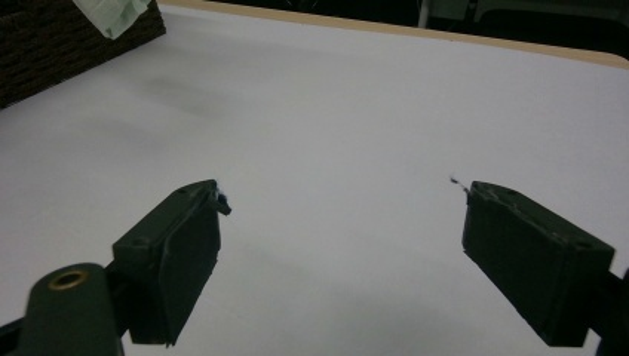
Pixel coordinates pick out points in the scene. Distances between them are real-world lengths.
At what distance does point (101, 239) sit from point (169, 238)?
17.0cm

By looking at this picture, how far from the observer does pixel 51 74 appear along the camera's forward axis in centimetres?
34.4

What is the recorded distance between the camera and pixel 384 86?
31.8 cm

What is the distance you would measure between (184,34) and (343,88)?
26.6cm

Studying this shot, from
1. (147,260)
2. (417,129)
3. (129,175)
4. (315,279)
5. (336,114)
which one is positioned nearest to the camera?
(147,260)

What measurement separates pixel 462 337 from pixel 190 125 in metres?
0.255

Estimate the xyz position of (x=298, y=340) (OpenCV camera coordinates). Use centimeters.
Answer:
(-0.7, 7.7, 15.2)

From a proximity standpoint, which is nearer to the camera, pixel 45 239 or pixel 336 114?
pixel 45 239

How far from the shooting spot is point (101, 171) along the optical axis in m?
0.246

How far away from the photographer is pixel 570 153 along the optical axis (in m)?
0.238

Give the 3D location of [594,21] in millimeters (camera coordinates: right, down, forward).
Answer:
(802, -447, 919)

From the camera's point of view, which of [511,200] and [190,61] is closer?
[511,200]

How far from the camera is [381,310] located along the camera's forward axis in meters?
0.160

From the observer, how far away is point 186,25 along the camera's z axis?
0.469 meters

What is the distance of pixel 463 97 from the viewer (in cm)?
29.9

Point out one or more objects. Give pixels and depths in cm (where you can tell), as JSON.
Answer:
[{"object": "basket", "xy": [67, 40], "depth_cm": 34.6}, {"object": "cloth", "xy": [112, 15]}]

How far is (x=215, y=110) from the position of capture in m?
0.301

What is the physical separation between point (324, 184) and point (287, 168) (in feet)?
0.108
